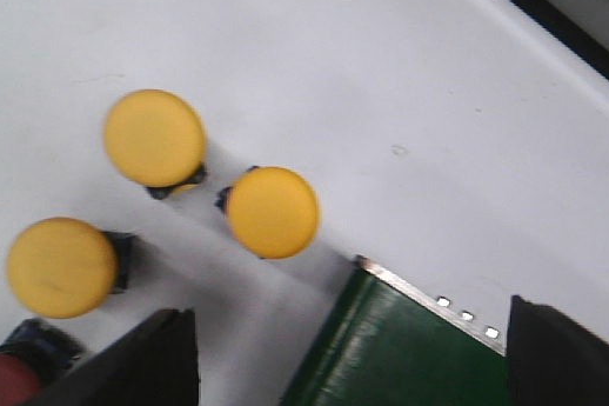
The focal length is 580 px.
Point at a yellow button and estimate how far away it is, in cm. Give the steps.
Location: (60, 260)
Edge pixels: (61, 218), (61, 317)
Apparent size = 317 - 218 = 99 px
Real size ≈ 3.7 cm
Distance = focal length * real size / apparent size = 580 * 3.7 / 99 = 21.7 cm
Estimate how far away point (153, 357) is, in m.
0.096
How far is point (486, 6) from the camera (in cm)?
34.9
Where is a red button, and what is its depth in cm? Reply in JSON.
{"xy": [5, 381], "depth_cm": 21.1}
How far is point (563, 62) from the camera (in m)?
0.362
